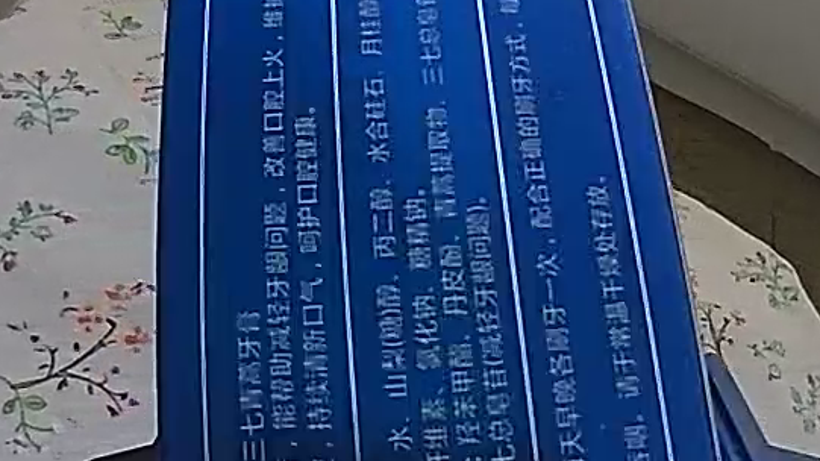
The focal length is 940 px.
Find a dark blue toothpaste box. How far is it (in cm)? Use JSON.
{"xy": [423, 249], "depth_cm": 9.9}
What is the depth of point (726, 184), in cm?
103.8
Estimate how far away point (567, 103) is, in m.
0.11
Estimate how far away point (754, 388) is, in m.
0.45
